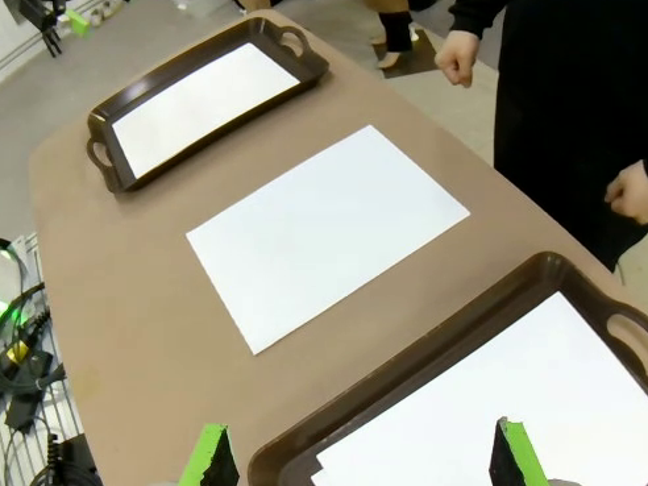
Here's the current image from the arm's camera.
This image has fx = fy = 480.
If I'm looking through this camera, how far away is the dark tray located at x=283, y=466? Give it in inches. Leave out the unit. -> 16.9
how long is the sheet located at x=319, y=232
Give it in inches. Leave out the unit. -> 11.5
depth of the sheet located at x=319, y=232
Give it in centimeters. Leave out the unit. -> 56.4
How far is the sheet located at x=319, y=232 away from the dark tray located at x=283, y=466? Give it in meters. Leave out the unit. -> 0.274
